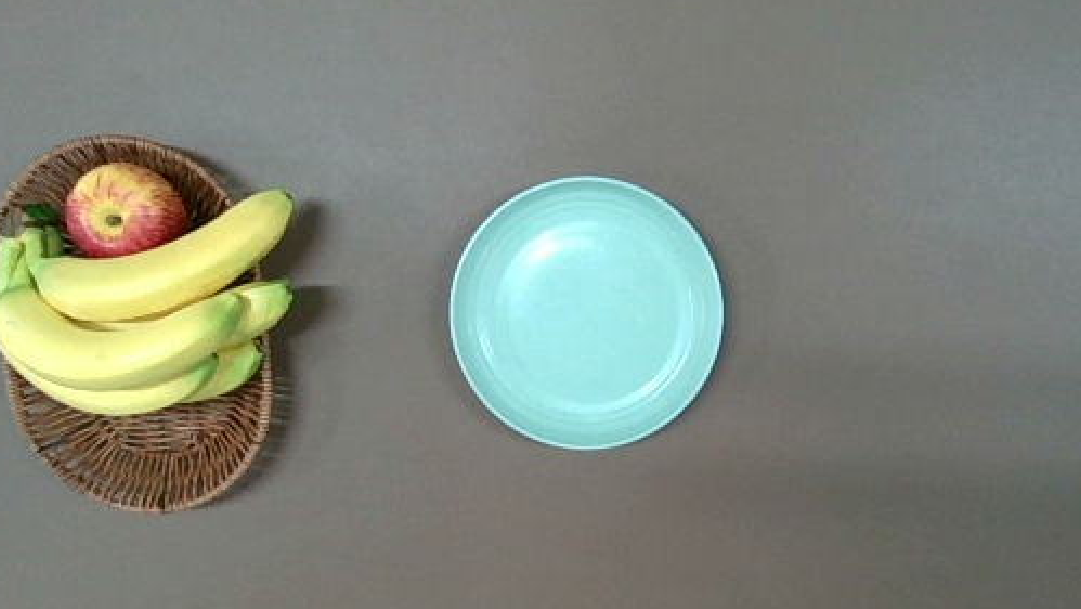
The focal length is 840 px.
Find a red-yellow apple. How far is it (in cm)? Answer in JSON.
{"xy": [122, 209], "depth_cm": 56.4}
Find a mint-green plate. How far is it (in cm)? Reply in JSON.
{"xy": [585, 308], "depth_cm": 63.2}
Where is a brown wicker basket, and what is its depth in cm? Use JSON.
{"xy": [165, 460], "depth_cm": 65.9}
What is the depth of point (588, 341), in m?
0.635
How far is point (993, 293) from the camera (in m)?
0.622
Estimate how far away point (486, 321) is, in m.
0.632
